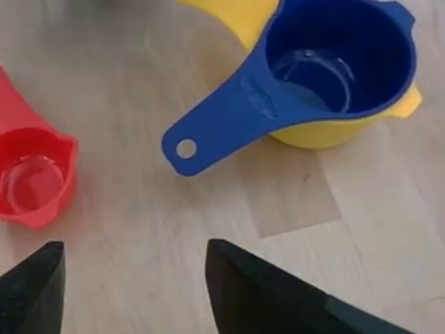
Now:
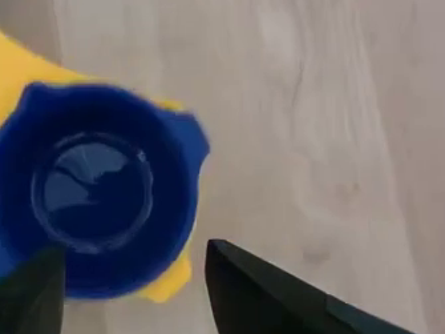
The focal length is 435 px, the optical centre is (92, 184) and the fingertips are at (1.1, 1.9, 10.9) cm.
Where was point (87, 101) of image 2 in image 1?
[320, 6]
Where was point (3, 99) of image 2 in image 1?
[259, 12]
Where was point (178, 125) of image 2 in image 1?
[391, 7]
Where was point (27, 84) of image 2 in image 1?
out of view
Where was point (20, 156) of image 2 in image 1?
[276, 46]
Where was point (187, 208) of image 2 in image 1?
[410, 57]
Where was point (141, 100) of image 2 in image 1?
out of view
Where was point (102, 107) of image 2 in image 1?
[330, 10]
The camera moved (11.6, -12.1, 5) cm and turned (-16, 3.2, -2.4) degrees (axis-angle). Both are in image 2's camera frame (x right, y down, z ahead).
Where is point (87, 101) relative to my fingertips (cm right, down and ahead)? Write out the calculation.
In image 1: (320, 6)
Lens distortion: small
Corrected for the turn = (320, 6) rotated by (16, -3.2, 2.4) degrees = (336, -138)
Disparity in x = 336 − 87 = 249 px
Pixels from centre = 336 − 92 = 244 px
Depth = (focal length × move right − pixels from centre × move ahead) / disparity = (435 × 11.6 − 244 × 5) / 249 = (5046 − 1220) / 249 = 3826 / 249 = 15.4 cm
Right of the camera = (x − centre x) × depth / focal length = (87 − 92) × 15.4 / 435 = -0.2 cm
Down from the camera = (y − centre y) × depth / focal length = (101 − 184) × 15.4 / 435 = -2.9 cm
From the fingertips = (right, down, depth) − fingertips = (-0.2, -2.9, 15.4) − (1.1, 1.9, 10.9) = (-1.3, -4.8, 4.5) cm
Would the fingertips close on that exact spot? no
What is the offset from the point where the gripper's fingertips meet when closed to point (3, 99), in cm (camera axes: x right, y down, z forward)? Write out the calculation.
In image 1: (259, 12)
Lens distortion: small
Corrected for the turn = (259, 12) rotated by (16, -3.2, 2.4) degrees = (268, -136)
Disparity in x = 268 − 3 = 265 px
Pixels from centre = 268 − 92 = 176 px
Depth = (focal length × move right − pixels from centre × move ahead) / disparity = (435 × 11.6 − 176 × 5) / 265 = (5046 − 880) / 265 = 4166 / 265 = 15.7 cm
Right of the camera = (x − centre x) × depth / focal length = (3 − 92) × 15.7 / 435 = -3.2 cm
Down from the camera = (y − centre y) × depth / focal length = (99 − 184) × 15.7 / 435 = -3.1 cm
From the fingertips = (right, down, depth) − fingertips = (-3.2, -3.1, 15.7) − (1.1, 1.9, 10.9) = (-4.3, -5.0, 4.8) cm
Would the fingertips close on that exact spot? no
